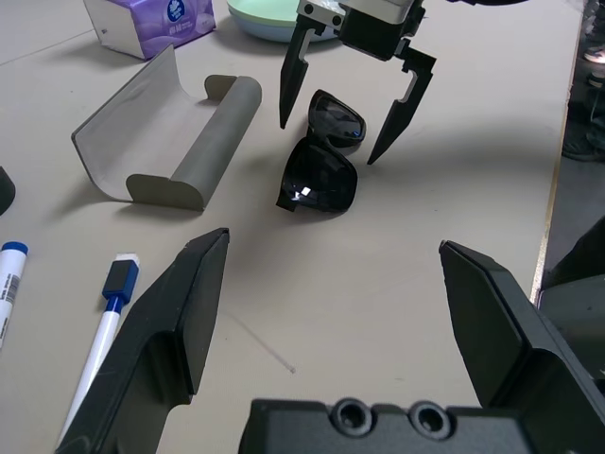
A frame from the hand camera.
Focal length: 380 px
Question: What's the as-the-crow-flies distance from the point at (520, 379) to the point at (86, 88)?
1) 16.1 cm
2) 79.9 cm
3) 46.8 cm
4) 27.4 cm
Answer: 3

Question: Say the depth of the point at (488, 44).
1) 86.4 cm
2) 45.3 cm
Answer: 2

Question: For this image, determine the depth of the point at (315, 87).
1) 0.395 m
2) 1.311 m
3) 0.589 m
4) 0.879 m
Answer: 1

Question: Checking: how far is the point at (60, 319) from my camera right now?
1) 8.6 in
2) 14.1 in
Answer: 1

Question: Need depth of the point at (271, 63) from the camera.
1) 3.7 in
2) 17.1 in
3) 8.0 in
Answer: 2

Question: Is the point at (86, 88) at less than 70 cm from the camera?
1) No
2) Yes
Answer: 2

